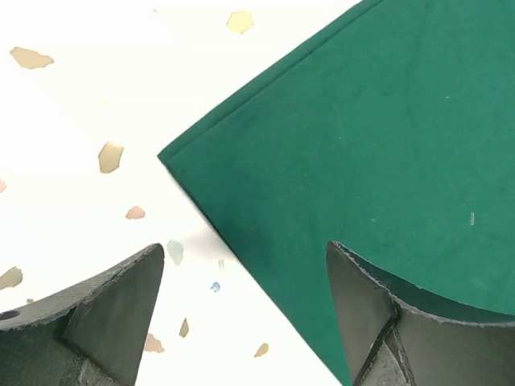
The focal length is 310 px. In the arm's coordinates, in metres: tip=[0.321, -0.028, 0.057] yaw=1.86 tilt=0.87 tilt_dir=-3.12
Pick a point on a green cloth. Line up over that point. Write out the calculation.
Green cloth: pixel (371, 142)
Spot straight below the gripper: (226, 235)
Error right in the image: about 0.103 m
Error up in the image: about 0.062 m
Image right, in the arm's axes = (cos(yaw), sin(yaw)) = (cos(1.86), sin(1.86)) = (-0.285, 0.958)
Image up, in the arm's axes = (-sin(yaw), cos(yaw)) = (-0.958, -0.285)
Move = error right * image right + error up * image up = 0.103 * (-0.285, 0.958) + 0.062 * (-0.958, -0.285) = (-0.089, 0.081) m
Goal = tip + move = (0.321, -0.028) + (-0.089, 0.081) = (0.232, 0.053) m
Distance to move = sqrt((-0.089)^2 + 0.081^2) = 0.120 m
Lined up to begin with (within 0.02 m)? 0.120 >= 0.02, so no
